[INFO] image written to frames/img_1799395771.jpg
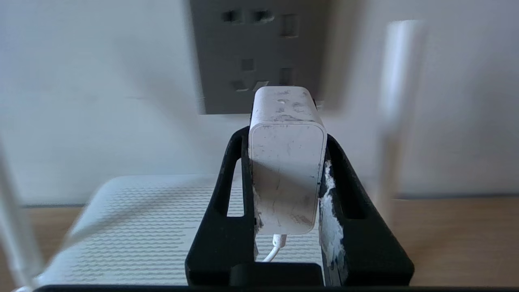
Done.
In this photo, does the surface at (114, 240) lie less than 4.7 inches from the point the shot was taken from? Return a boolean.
false
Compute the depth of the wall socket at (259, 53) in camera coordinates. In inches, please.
6.6 inches
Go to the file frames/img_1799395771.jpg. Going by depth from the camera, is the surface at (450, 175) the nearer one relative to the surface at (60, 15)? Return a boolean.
false
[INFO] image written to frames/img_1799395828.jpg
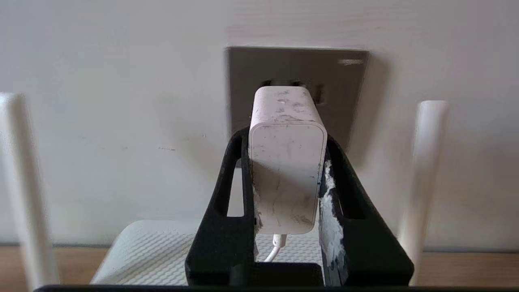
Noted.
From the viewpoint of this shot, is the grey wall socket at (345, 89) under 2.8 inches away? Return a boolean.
false
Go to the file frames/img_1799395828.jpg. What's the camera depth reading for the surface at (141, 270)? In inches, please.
8.2 inches
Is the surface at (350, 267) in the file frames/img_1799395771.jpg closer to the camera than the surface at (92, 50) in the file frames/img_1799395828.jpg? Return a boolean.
true
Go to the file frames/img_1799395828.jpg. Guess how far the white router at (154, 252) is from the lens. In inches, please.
8.7 inches
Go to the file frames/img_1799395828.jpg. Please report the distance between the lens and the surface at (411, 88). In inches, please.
6.8 inches
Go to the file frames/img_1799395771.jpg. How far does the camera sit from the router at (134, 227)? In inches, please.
8.6 inches
